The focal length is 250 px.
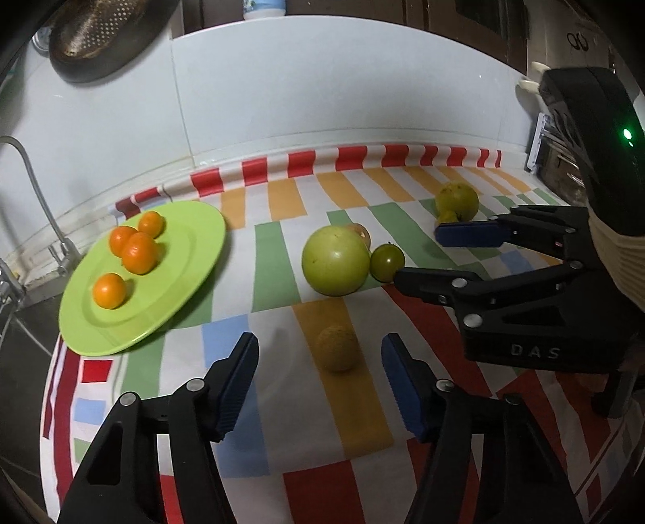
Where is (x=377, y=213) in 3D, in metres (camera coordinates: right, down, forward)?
(0.064, -0.067, 0.261)

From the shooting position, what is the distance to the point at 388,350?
10.6 centimetres

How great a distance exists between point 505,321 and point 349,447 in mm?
98

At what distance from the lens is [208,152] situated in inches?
11.71

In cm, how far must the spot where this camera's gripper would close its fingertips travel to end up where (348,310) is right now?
4.7

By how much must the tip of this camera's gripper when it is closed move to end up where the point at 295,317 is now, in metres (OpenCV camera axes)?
(-0.017, -0.005, 0.039)

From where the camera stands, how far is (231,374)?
8.2 cm

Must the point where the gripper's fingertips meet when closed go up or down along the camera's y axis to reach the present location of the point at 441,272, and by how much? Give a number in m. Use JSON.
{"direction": "up", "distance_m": 0.035}

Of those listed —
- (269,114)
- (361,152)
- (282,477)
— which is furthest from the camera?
(361,152)

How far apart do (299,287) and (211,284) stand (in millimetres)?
76

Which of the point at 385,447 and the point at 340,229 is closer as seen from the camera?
the point at 385,447

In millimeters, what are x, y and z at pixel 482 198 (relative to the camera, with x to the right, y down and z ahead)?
(237, -110, 293)

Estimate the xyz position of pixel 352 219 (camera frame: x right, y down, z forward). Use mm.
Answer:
(35, -56, 252)

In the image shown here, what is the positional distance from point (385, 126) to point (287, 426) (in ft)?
1.321

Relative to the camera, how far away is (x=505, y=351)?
0.069 metres

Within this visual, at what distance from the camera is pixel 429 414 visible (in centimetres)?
6.4

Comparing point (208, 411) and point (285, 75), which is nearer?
point (208, 411)

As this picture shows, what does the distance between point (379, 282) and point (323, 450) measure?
0.128 m

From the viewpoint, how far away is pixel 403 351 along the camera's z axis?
9.4 cm

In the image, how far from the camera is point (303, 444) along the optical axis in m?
0.109

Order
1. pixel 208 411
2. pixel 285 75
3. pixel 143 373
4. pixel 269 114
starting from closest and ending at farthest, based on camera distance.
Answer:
pixel 208 411 → pixel 143 373 → pixel 285 75 → pixel 269 114

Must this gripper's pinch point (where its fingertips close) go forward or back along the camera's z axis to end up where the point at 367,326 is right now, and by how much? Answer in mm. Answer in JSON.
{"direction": "forward", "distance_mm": 31}

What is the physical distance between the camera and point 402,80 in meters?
0.278

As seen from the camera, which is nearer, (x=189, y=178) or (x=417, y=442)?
(x=417, y=442)

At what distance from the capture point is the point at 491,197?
0.296 meters

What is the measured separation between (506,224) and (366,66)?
11.80 inches

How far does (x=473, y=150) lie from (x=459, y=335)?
1.305ft
